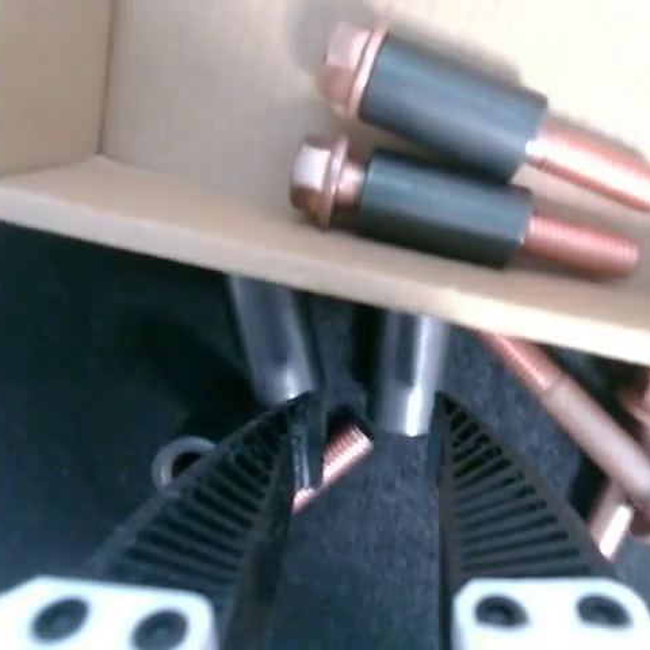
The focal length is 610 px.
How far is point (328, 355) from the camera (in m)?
0.158
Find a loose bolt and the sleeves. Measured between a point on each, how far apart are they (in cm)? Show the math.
Loose bolt: pixel (340, 454), depth: about 15.6 cm
Sleeves: pixel (406, 358), depth: about 14.2 cm
Difference across the image: about 3.0 cm
Depth difference = 15.6 - 14.2 = 1.4 cm
Distance = sqrt(difference across the image^2 + depth difference^2) = sqrt(3.0^2 + 1.4^2) = 3.3 cm
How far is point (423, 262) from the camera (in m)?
0.129
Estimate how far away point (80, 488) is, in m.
0.178
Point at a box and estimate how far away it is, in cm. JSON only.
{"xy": [191, 224], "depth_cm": 11.3}
